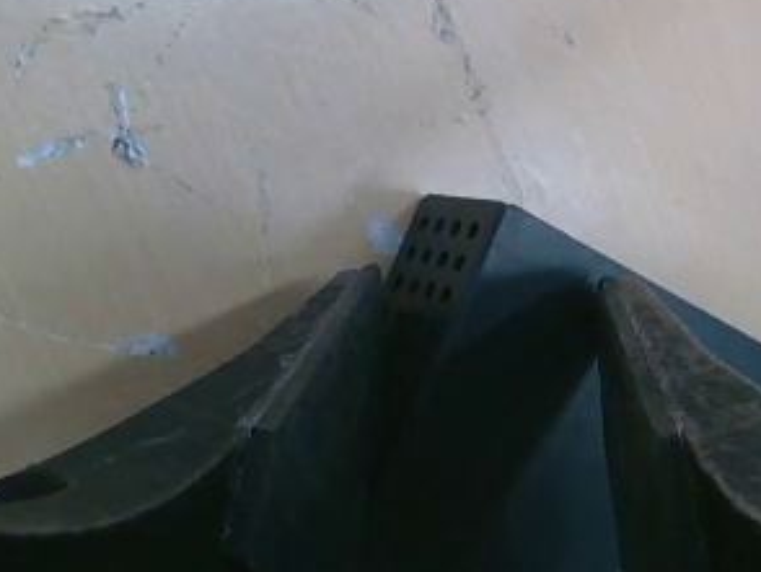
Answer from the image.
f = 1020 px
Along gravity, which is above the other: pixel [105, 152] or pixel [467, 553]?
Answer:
Pixel [467, 553].
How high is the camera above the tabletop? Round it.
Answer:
6 in.
